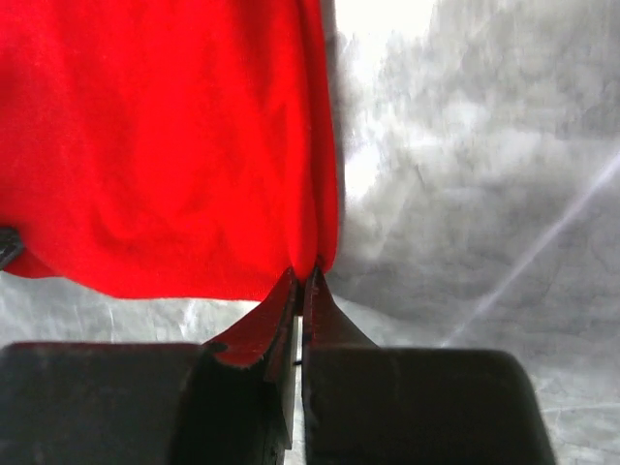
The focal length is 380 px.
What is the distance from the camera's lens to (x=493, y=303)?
12.6cm

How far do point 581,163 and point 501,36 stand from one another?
0.040 metres

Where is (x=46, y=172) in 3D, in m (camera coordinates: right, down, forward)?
(-0.132, -0.028, 0.183)

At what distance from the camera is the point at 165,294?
0.181m

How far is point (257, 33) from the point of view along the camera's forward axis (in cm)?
11.4

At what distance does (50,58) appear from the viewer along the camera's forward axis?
0.149 metres

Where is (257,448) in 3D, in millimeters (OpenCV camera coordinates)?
(-10, 35, 61)

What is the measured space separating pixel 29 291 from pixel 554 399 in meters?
0.300

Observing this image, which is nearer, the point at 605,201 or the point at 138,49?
the point at 605,201

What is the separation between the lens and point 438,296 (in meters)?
0.133

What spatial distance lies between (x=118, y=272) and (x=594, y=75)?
7.79 inches

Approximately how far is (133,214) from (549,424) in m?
0.184

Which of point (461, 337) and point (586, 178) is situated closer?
point (586, 178)

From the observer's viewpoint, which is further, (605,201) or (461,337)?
(461,337)

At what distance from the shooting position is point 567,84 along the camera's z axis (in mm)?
95

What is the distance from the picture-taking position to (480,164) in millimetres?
110

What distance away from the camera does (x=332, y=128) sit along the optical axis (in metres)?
0.123
